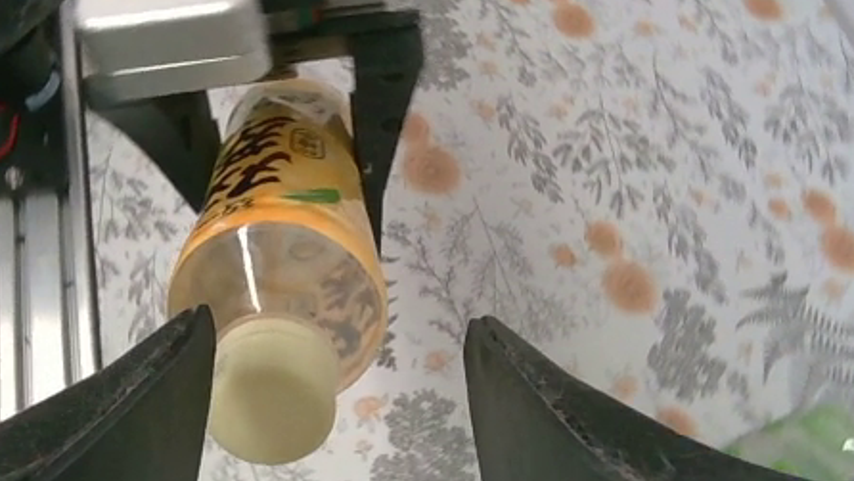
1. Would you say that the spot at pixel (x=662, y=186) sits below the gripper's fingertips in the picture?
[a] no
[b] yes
[a] no
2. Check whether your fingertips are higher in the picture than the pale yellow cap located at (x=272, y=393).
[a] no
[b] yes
[b] yes
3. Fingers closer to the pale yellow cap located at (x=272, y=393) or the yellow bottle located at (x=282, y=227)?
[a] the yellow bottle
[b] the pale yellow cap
[b] the pale yellow cap
